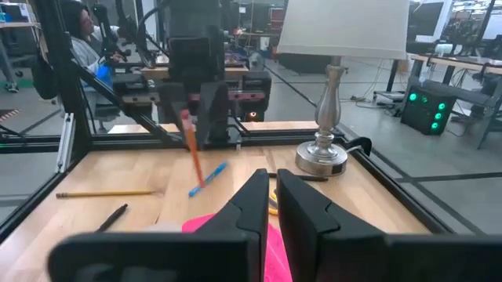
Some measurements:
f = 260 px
Q1. Robot, how far forward along the approach axis is the orange pencil from your fingertips? A rough figure will do.
A1. 17 cm

Q2. Required end-effector translation to the black pen at (112, 218)? A rough figure will do.
A2. left 25 cm, down 23 cm, forward 27 cm

Q3. What's the sideways correction so the jaws line up with the orange pencil? A rough figure will do.
A3. left 8 cm

Q4. need to line up on the white-shaded lamp at (337, 28), how much each way
A rough figure will do.
A4. right 15 cm, up 8 cm

